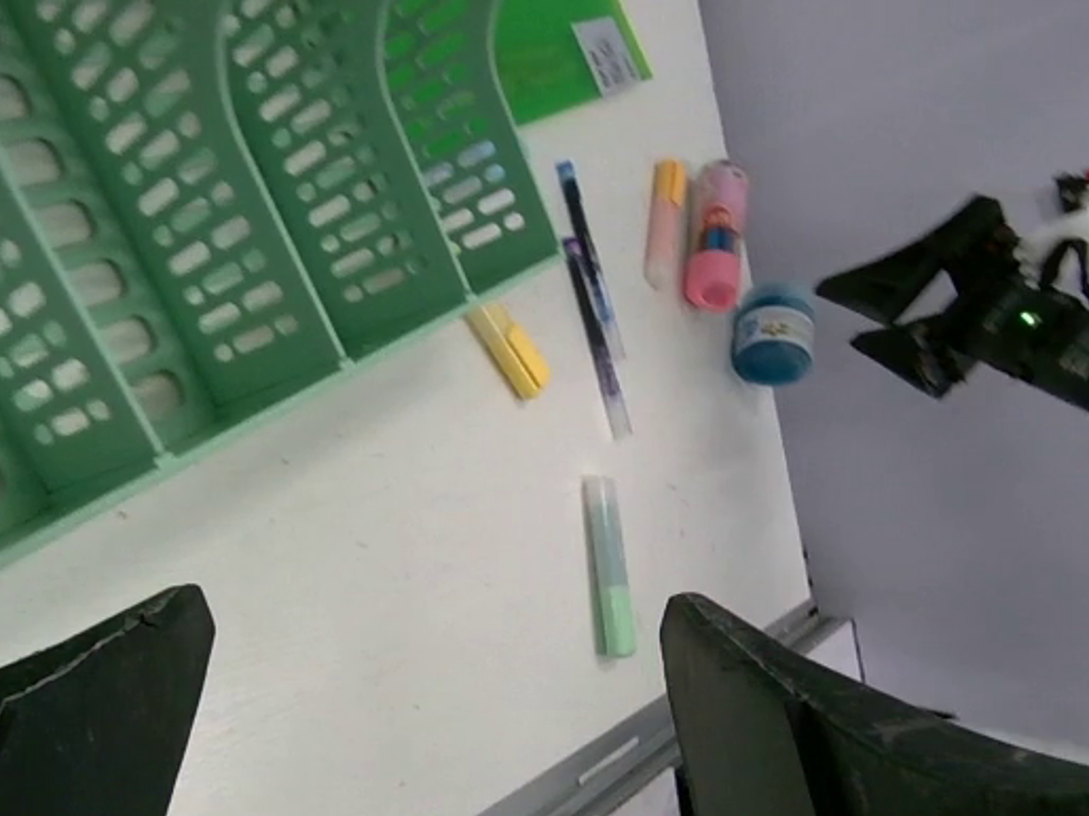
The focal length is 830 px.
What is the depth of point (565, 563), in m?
0.525
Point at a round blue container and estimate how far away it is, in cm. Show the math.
Position in the image: (777, 316)
Endpoints: (772, 284), (772, 385)
Apparent size = 385 - 284 = 101 px
Actual size ≈ 8.8 cm
Depth = focal length · actual size / apparent size = 830 · 8.8 / 101 = 72.3 cm
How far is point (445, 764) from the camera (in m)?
0.430
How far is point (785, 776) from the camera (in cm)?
9.3
